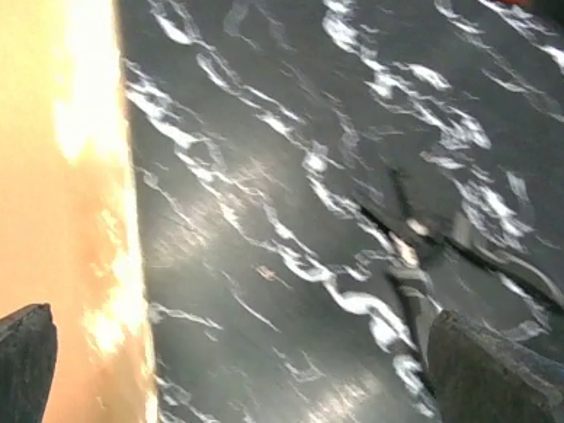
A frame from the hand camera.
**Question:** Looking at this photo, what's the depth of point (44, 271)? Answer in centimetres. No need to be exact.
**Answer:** Point (44, 271) has a depth from the camera of 23 centimetres.

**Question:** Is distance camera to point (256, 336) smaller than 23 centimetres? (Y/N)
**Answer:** N

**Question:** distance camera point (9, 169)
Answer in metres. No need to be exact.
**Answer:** Point (9, 169) appears at a camera distance of 0.23 metres.

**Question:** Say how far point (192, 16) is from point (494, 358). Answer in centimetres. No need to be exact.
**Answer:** Point (192, 16) and point (494, 358) are 41 centimetres apart.

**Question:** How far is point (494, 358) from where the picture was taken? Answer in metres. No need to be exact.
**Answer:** In this image, the depth of point (494, 358) is roughly 0.11 metres.

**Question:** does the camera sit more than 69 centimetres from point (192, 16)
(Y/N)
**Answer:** N

